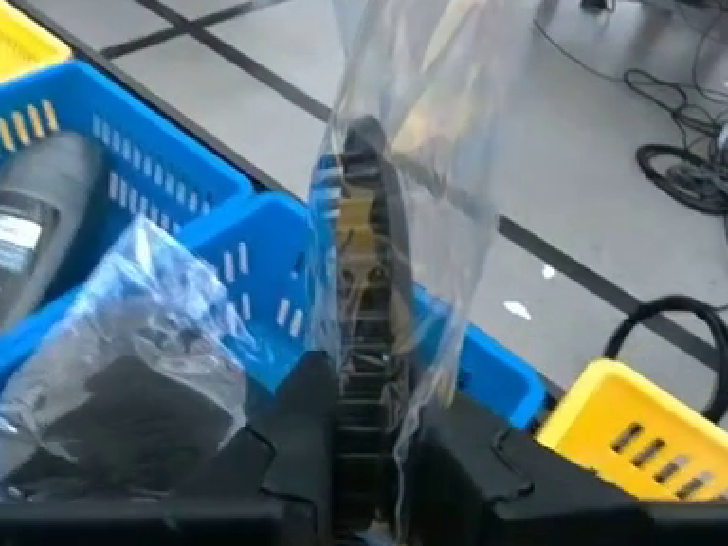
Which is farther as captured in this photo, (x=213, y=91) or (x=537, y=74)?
(x=537, y=74)

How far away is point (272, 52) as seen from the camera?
6.776 feet

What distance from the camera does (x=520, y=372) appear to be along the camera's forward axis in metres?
0.185

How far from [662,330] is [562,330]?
241 millimetres

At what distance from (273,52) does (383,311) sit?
2152 mm

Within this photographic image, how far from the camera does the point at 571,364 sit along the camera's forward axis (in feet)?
4.539

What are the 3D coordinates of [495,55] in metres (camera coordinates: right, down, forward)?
(0.017, -0.028, 0.082)

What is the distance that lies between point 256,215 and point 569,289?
56.55 inches

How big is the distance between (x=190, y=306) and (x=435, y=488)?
111mm

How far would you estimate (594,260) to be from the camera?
5.352 feet

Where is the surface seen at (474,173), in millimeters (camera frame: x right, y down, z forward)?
(14, -13, 83)

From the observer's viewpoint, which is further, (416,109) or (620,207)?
(620,207)

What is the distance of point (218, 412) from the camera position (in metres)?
0.166

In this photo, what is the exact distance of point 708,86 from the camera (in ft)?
7.774

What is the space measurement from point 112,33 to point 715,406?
1.971 meters

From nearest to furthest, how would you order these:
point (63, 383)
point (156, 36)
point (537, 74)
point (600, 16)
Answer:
point (63, 383), point (156, 36), point (537, 74), point (600, 16)

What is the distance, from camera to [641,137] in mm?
2093

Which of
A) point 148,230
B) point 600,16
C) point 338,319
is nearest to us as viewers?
point 338,319

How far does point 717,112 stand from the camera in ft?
7.417

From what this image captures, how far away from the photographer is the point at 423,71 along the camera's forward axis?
0.271ft

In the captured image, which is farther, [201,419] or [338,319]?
[201,419]

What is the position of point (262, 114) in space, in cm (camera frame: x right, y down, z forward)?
(-30.7, -47.3, 180.8)

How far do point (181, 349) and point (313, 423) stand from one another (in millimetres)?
98
